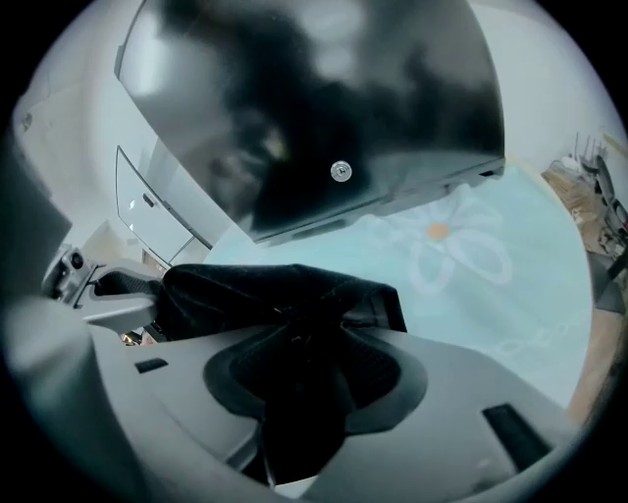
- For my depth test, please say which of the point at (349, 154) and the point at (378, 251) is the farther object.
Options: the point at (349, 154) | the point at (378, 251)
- the point at (378, 251)
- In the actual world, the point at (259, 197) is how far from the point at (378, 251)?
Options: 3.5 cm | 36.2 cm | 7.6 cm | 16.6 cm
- 16.6 cm
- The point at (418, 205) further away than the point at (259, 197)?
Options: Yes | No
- No
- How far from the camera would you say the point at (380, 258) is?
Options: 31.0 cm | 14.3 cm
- 14.3 cm
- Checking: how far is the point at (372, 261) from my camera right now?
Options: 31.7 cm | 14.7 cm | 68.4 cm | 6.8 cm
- 14.7 cm
